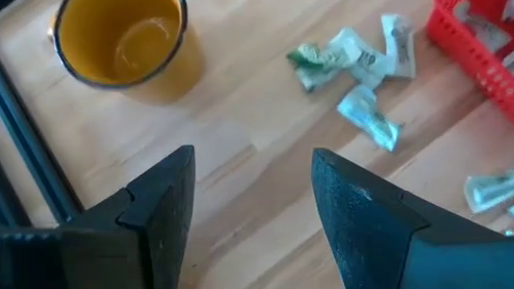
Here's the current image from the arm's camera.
If someone wants the gripper to back off from the cup, which way, right or left, should they move it in the camera's view?
Answer: right
Suppose the cup gets flicked horizontally so it leaves the picture as soon as possible. Does it go right or left?
Answer: left
